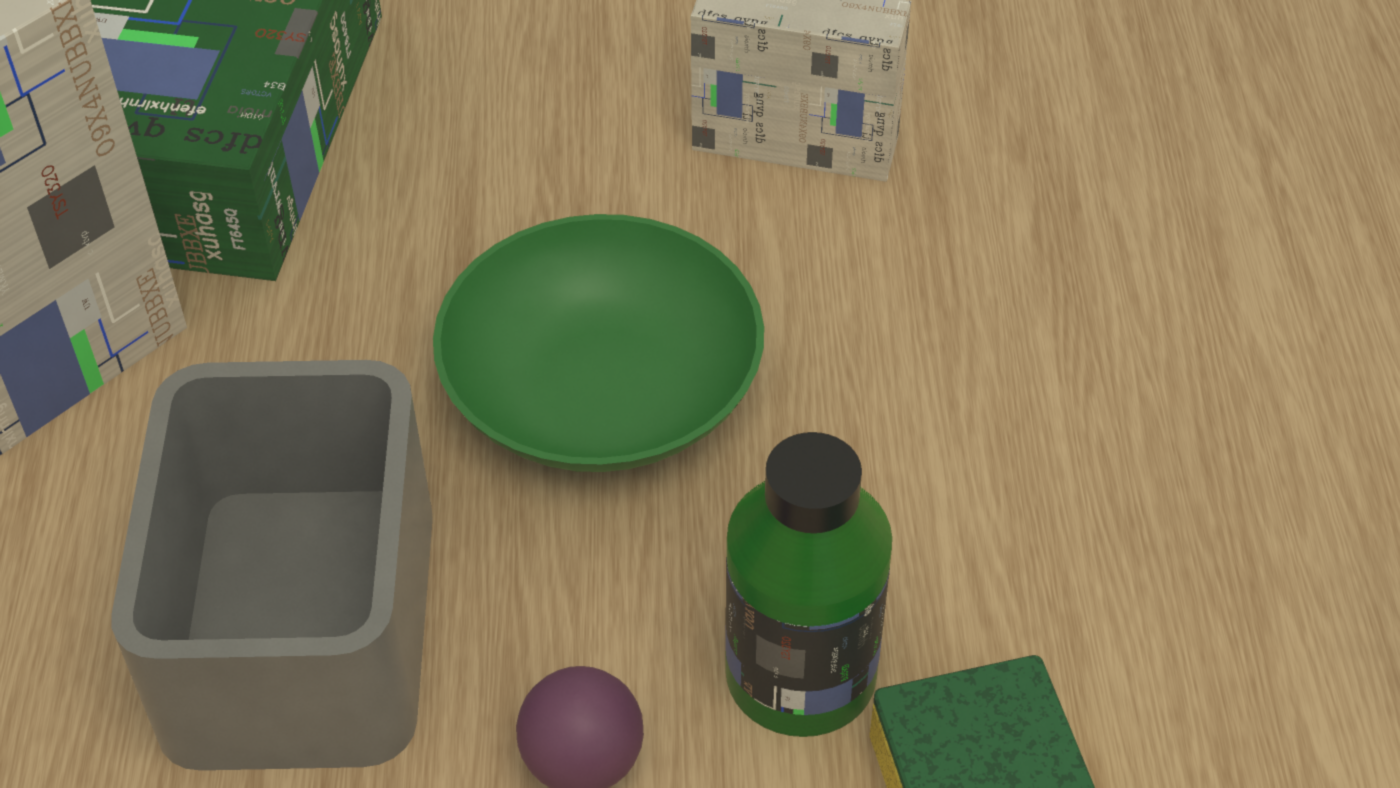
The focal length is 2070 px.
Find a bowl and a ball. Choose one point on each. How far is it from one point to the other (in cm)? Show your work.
Bowl: pixel (598, 341), depth ≈ 82.9 cm
Ball: pixel (579, 729), depth ≈ 67.5 cm
Offset across the image ≈ 13.0 cm
Depth offset = 82.9 − 67.5 = 15.4 cm
Total distance = √(offset across the image² + depth offset²) = √(13.0² + 15.4²) = 20.2 cm
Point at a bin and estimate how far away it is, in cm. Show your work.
Position in the image: (278, 562)
Edges: (272, 361), (272, 768)
Apparent size = 768 − 361 = 407 px
Real size ≈ 14.1 cm
Distance from the camera = focal length × real size / apparent size = 2070 × 14.1 / 407 = 71.7 cm
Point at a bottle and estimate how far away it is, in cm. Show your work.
Position in the image: (806, 589)
Edges: (726, 583), (887, 585)
Apparent size = √((887 − 726)² + (585 − 583)²) = 161 px
Real size ≈ 5.2 cm
Distance from the camera = focal length × real size / apparent size = 2070 × 5.2 / 161 = 66.9 cm
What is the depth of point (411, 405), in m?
0.723
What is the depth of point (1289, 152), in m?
0.901
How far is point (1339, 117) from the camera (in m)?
0.915
